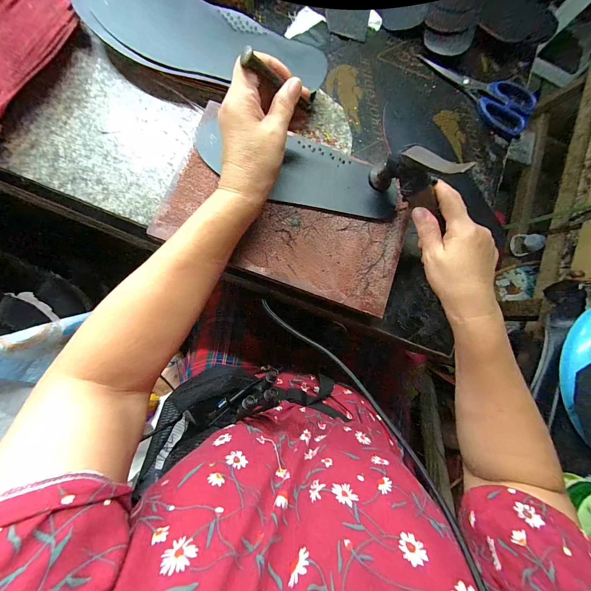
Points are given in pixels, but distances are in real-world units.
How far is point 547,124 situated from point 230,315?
4.893ft

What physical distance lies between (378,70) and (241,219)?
35.3 centimetres

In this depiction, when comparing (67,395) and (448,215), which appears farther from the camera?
(448,215)

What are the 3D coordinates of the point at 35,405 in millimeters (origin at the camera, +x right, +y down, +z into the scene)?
(-187, 79, 191)

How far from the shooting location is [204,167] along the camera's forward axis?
0.31 meters

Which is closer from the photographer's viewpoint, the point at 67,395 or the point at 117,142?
the point at 67,395

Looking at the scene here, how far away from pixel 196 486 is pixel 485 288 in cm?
31.0

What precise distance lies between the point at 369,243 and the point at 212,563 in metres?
0.31

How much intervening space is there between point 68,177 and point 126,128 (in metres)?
0.09

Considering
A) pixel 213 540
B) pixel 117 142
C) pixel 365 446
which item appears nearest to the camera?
pixel 213 540

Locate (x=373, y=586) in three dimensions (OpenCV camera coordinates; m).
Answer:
(0.047, 0.176, 0.160)

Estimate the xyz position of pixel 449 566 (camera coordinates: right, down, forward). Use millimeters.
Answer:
(102, 180, 177)

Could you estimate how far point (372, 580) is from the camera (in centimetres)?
16.4

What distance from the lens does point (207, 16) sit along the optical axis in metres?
0.32

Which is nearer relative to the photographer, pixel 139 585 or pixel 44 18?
pixel 139 585

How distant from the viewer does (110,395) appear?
20.9 centimetres

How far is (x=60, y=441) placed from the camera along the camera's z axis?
0.582ft

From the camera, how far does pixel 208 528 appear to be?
0.17 meters

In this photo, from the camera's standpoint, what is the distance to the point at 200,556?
0.520 feet

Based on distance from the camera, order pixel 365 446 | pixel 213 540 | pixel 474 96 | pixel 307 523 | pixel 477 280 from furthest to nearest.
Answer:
pixel 474 96 → pixel 365 446 → pixel 477 280 → pixel 307 523 → pixel 213 540

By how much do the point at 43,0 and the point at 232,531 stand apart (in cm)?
56.3

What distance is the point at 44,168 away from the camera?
0.31 metres

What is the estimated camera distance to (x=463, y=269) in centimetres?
25.6
